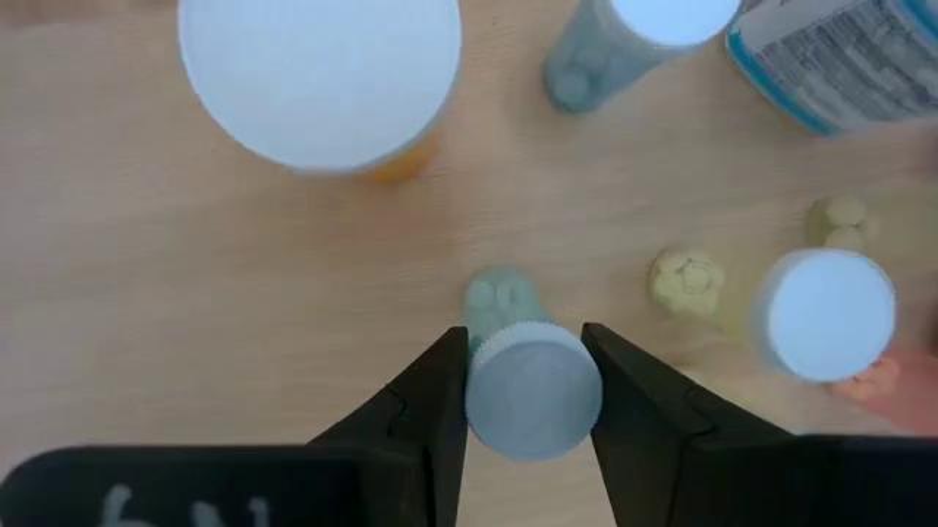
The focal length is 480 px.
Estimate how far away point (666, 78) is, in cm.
14.5
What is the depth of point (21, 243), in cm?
13.8
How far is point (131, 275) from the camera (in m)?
0.142
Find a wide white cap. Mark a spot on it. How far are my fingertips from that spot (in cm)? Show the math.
Where the fingertips would meet: at (519, 348), depth ~ 10.9 cm
Wide white cap: at (535, 381), depth ~ 8.2 cm
Ahead = object depth - fingertip depth = 8.2 - 10.9 = -2.7 cm
Right of the fingertips ~ 0.0 cm
Down from the fingertips ~ 0.1 cm
Straight-line distance = sqrt(ahead**2 + right**2 + down**2) = sqrt((-2.7)**2 + 0.0**2 + 0.1**2) = 2.7 cm
